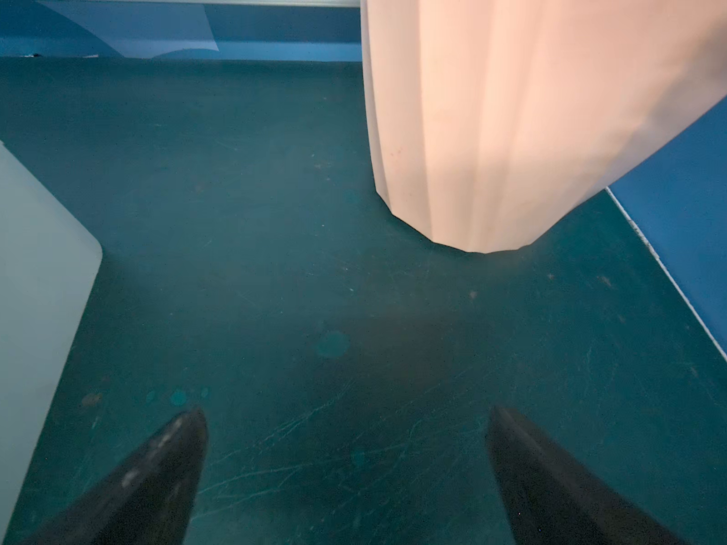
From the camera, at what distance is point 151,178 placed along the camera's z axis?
0.235 meters

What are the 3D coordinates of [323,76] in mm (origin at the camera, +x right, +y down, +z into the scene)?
(-47, -211, 341)

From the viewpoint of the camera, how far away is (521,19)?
0.327ft

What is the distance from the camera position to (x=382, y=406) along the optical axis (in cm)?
16.9

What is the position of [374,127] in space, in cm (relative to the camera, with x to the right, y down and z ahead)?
(0.6, -8.4, 18.8)

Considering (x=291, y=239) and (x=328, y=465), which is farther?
(x=291, y=239)

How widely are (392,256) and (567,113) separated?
4.85 inches

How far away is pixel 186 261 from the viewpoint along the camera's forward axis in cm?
19.9

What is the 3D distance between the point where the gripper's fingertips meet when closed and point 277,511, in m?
0.077

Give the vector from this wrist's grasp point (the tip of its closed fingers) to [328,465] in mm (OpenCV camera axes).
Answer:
(-11, 41, 55)

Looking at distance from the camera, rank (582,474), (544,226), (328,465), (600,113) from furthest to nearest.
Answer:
(544,226), (328,465), (600,113), (582,474)

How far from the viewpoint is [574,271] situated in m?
0.231

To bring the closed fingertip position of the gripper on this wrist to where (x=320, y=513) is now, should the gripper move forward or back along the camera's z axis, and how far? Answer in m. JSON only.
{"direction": "forward", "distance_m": 0.046}

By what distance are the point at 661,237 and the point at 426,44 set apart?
0.245 m

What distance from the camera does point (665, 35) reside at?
97mm

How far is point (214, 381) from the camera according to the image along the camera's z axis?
16.4 cm

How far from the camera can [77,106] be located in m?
0.272

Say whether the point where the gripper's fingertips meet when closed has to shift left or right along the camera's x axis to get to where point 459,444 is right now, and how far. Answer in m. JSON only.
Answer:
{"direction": "right", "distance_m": 0.055}

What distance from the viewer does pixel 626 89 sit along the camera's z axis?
0.111 m

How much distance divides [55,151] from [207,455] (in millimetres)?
276

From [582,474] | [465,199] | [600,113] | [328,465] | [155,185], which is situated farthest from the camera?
[155,185]

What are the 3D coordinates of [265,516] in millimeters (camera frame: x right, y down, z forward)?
(-45, 103, 139)

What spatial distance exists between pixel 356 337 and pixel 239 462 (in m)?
0.085

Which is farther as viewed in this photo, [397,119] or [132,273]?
[132,273]

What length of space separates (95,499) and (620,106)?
18.4cm

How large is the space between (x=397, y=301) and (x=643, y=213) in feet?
0.716

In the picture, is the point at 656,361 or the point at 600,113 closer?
the point at 600,113
